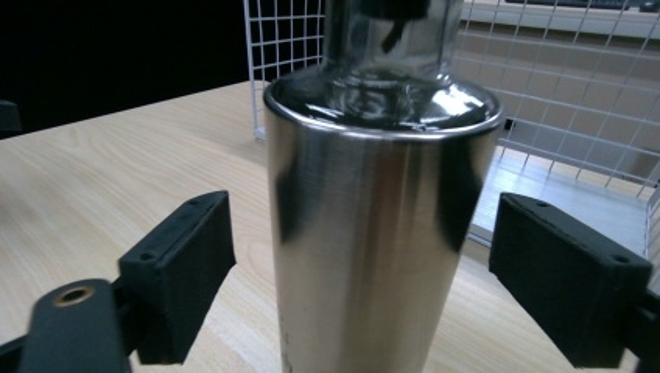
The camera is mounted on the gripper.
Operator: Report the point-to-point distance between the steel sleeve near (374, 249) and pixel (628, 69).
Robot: 151.4 centimeters
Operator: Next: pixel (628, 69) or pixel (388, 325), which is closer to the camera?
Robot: pixel (388, 325)
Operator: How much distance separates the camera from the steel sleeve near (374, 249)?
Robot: 8.6 centimeters
